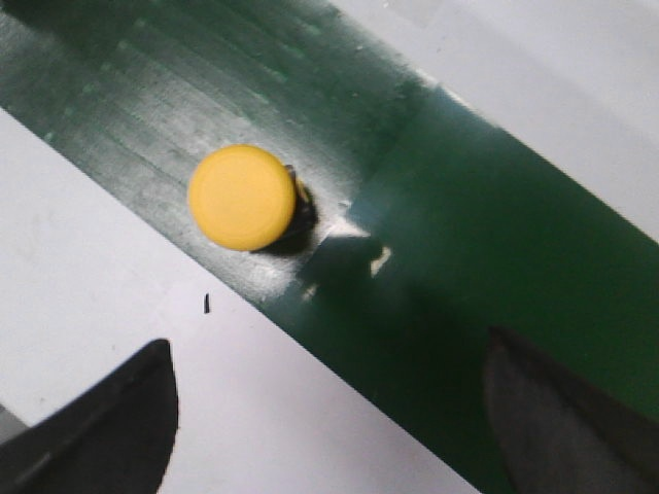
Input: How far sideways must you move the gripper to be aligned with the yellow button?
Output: left: 2.9 cm
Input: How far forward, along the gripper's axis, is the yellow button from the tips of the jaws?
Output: 5.2 cm
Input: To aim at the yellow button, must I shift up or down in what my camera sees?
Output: up
